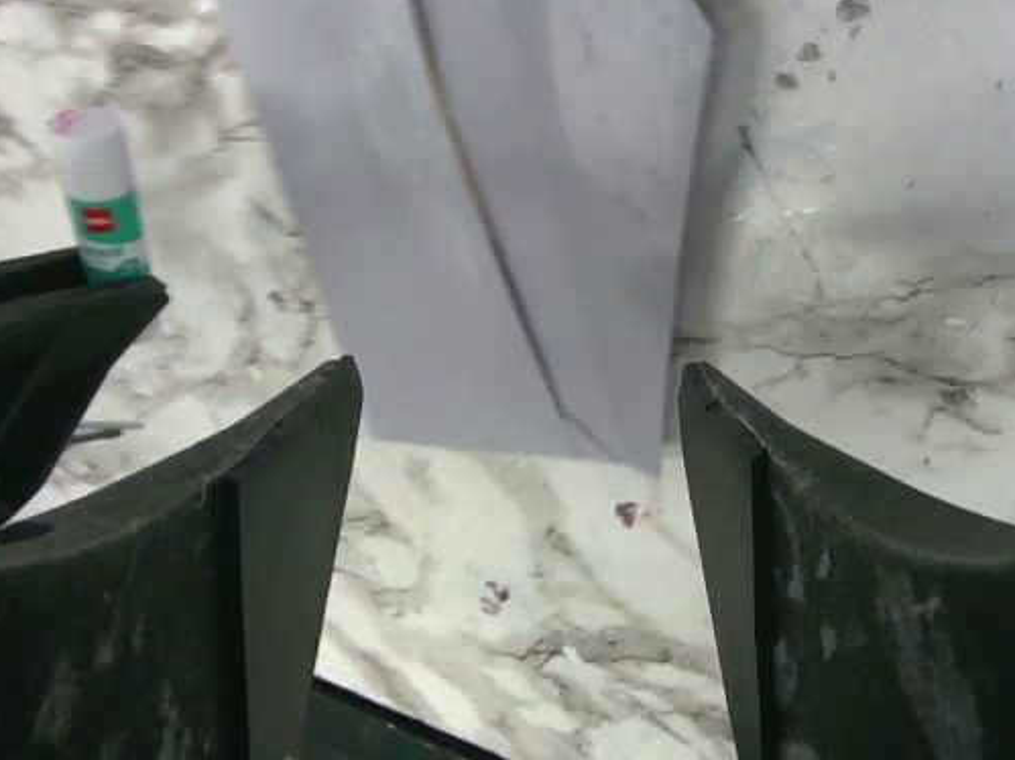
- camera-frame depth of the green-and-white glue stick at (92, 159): 22.6 cm
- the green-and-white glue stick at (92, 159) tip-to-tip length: 5.4 cm
